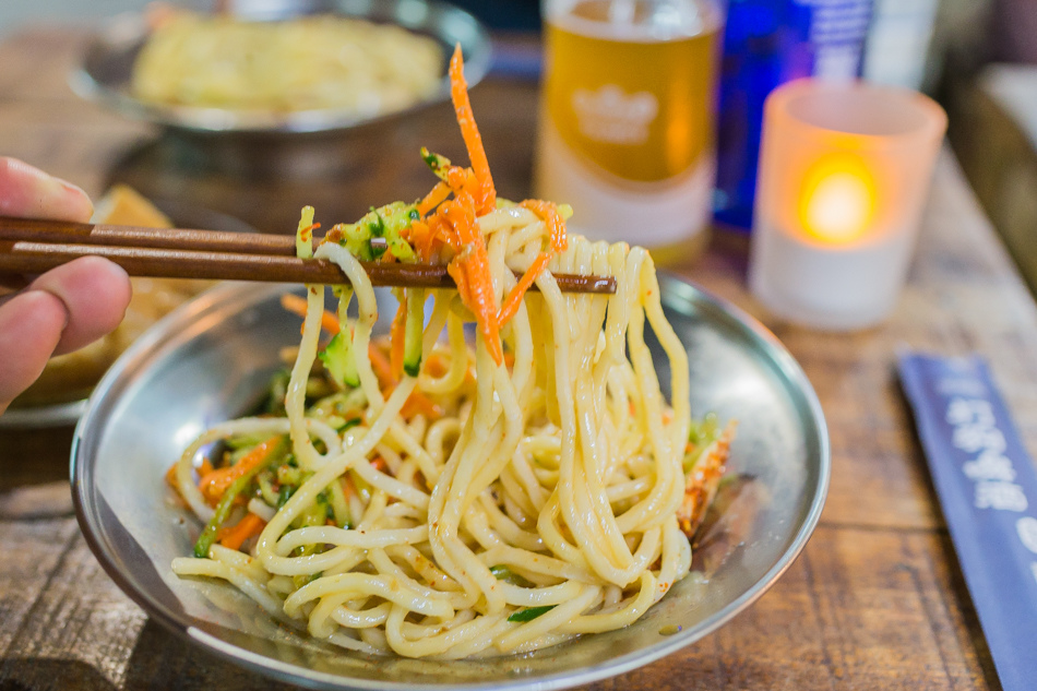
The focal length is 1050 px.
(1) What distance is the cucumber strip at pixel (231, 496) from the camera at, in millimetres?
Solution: It's 241 mm away.
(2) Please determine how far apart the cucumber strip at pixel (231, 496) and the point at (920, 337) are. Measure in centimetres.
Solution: My estimate is 22.6 cm.
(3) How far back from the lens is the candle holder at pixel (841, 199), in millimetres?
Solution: The candle holder at pixel (841, 199) sits about 324 mm away.
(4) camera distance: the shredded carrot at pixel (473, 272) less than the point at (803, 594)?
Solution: yes
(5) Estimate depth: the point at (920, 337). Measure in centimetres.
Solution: 34.4 cm or so.
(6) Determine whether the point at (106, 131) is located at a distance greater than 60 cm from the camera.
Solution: no
